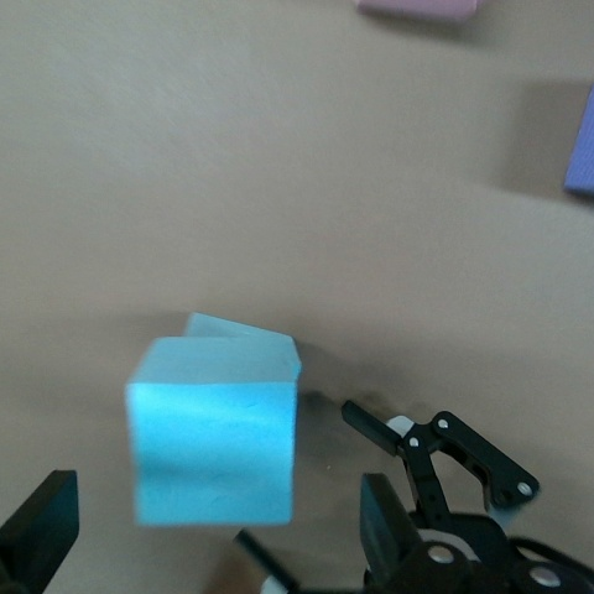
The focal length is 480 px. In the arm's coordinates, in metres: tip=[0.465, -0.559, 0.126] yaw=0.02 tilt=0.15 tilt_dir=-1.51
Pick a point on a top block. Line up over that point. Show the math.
Top block: at (213, 446)
Where the gripper would land: (222, 466)
Error right in the image ~ -0.003 m
Error up in the image ~ 0.008 m
Image right, in the arm's axes = (cos(yaw), sin(yaw)) = (cos(0.02), sin(0.02)) = (1.000, 0.020)
Image up, in the arm's axes = (-sin(yaw), cos(yaw)) = (-0.020, 1.000)
Move = error right * image right + error up * image up = -0.003 * (1.000, 0.020) + 0.008 * (-0.020, 1.000) = (-0.003, 0.008) m
New position = tip + move = (0.465, -0.559) + (-0.003, 0.008) = (0.462, -0.551) m
Distance to move = sqrt((-0.003)**2 + 0.008**2) = 0.009 m
Lined up before the move (within 0.02 m)? 0.009 < 0.02, so yes
